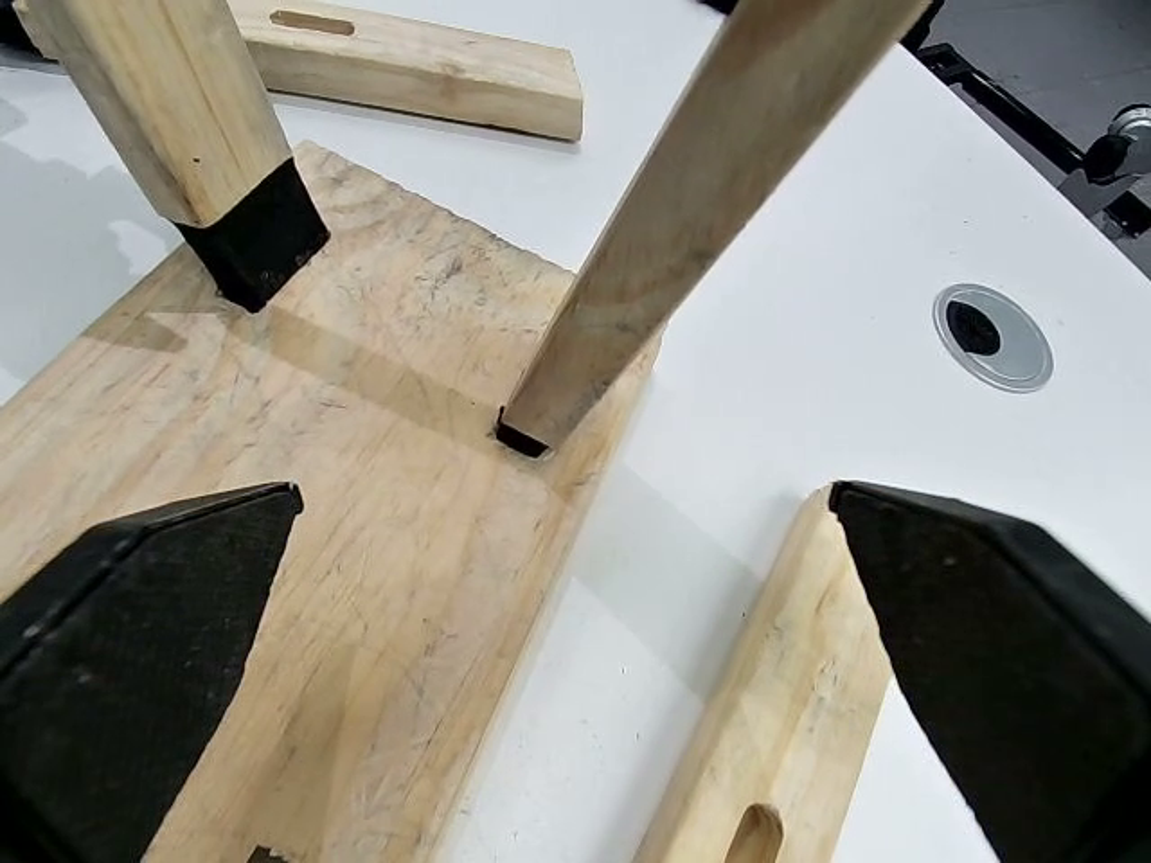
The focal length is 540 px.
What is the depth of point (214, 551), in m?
0.077
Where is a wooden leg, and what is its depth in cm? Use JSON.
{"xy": [166, 76], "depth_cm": 11.5}
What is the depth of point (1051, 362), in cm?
24.5
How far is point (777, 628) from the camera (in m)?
0.148
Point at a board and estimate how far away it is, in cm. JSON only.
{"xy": [356, 391], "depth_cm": 15.1}
